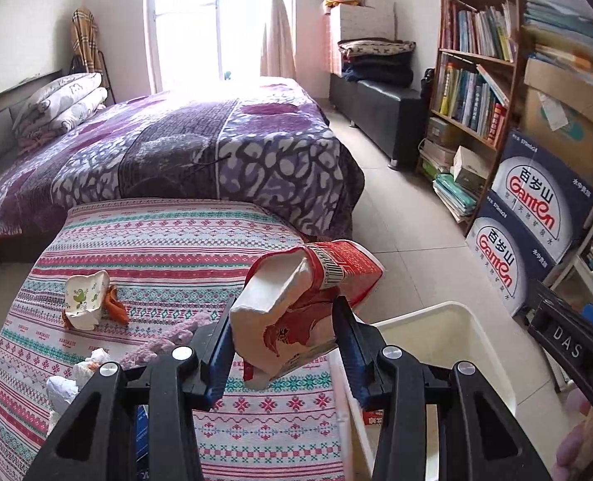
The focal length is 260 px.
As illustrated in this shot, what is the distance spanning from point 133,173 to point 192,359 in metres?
0.594

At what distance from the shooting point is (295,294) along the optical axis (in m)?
0.098

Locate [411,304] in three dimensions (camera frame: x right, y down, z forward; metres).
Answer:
(0.317, 0.173, 0.639)

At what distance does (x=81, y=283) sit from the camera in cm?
28.5

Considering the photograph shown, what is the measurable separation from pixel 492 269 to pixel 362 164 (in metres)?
0.826

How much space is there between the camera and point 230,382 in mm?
246

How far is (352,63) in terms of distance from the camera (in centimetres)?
141.7

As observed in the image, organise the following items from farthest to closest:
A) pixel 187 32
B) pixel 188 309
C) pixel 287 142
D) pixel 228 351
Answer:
pixel 187 32 > pixel 287 142 > pixel 188 309 > pixel 228 351

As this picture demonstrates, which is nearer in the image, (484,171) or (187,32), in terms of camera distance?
(484,171)

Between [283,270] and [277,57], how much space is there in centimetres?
246.7

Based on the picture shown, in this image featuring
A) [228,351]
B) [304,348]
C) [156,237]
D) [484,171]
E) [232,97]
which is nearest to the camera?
[228,351]

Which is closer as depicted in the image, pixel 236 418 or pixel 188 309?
pixel 236 418

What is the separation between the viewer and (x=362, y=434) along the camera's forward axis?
0.201 meters

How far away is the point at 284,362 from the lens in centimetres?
10.8

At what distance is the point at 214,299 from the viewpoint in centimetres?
33.0

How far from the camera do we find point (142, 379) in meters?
0.062

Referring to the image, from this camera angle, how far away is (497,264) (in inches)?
25.57

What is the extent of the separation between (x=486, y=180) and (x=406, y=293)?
541 mm

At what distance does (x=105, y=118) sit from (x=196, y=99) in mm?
670

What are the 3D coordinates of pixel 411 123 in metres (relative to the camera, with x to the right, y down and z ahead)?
(0.547, -0.549, 1.033)

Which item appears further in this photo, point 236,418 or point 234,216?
point 234,216

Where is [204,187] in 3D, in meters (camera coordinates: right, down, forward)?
(-0.203, -0.119, 0.535)

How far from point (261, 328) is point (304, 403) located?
195 mm
